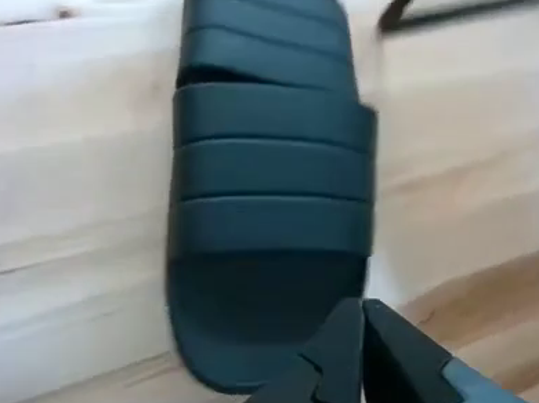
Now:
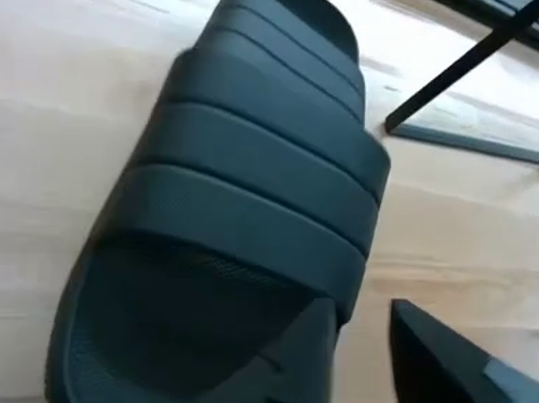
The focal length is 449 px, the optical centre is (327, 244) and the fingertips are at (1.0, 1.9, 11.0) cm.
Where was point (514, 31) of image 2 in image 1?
out of view
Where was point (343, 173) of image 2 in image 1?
[336, 147]
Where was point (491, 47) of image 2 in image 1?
out of view
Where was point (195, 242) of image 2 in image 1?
[239, 249]
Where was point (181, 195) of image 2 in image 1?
[217, 218]
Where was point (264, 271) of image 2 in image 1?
[296, 250]
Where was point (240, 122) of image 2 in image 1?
[241, 142]
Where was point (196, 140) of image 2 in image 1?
[213, 171]
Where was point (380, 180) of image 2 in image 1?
[370, 135]
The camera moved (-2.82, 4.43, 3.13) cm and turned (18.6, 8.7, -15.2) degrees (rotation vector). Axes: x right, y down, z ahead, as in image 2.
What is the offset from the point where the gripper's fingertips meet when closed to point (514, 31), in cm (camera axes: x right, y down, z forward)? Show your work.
Same point in image 1: out of view, so can't triangulate
Estimated depth ≈ 22.0 cm
Right of the camera ≈ 9.3 cm
Down from the camera ≈ -10.6 cm
Offset = (right, down, depth) − fingertips = (9.3, -10.6, 22.0) − (1.0, 1.9, 11.0) = (8.3, -12.5, 11.0) cm
Between the fingers? no
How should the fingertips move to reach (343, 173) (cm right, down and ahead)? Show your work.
Same point in image 1: (336, 147)
Lens distortion: small
Corrected for the turn = (336, 147) rotated by (-18.6, -8.7, 15.2) degrees = (274, 289)
Disparity in y = 289 − 173 = 116 px
Pixels from centre = 289 − 244 = 45 px
Depth = (focal length × move down − pixels from centre × move ahead) ÷ disparity = (449 × 4.43 − 45 × 3.13) ÷ 116 = (1989.07 − 140.85) ÷ 116 = 1848.22 ÷ 116 = 15.9 cm
Right of the camera = (x − centre x) × depth ÷ focal length = (343 − 327) × 15.9 ÷ 449 = 0.6 cm
Down from the camera = (y − centre y) × depth ÷ focal length = (173 − 244) × 15.9 ÷ 449 = -2.5 cm
Offset = (right, down, depth) − fingertips = (0.6, -2.5, 15.9) − (1.0, 1.9, 11.0) = (-0.4, -4.4, 4.9) cm
Between the fingers? no
